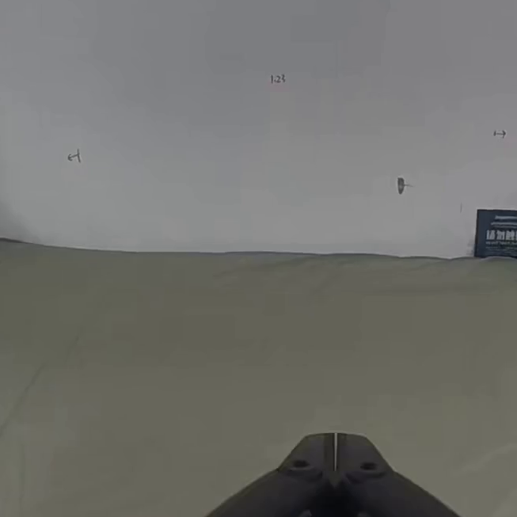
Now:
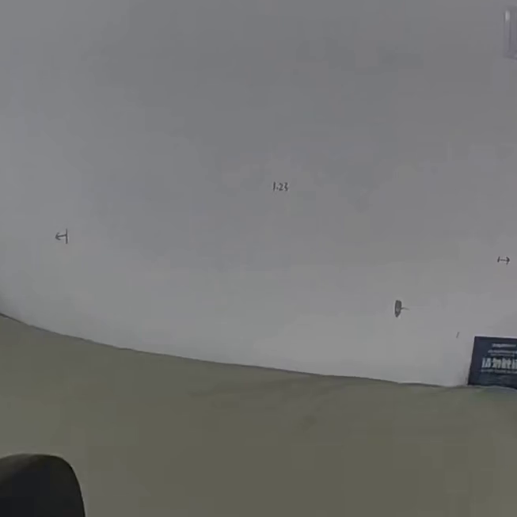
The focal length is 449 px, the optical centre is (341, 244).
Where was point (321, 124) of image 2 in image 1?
[310, 17]
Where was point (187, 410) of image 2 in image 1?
[206, 292]
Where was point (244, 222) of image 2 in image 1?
[245, 118]
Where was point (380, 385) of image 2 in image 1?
[388, 260]
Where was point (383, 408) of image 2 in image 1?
[392, 277]
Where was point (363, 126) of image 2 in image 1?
[351, 15]
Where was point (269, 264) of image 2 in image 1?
[273, 155]
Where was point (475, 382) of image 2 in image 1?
[480, 253]
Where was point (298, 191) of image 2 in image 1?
[294, 83]
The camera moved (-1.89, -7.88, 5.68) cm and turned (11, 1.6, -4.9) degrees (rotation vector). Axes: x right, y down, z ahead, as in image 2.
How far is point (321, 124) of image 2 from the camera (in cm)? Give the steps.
In image 1: (310, 17)
Lens distortion: too large to triangulate
Estimated depth ≈ 112.8 cm
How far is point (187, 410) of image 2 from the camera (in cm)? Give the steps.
In image 1: (206, 292)
Lens distortion: too large to triangulate
Estimated depth ≈ 80.2 cm
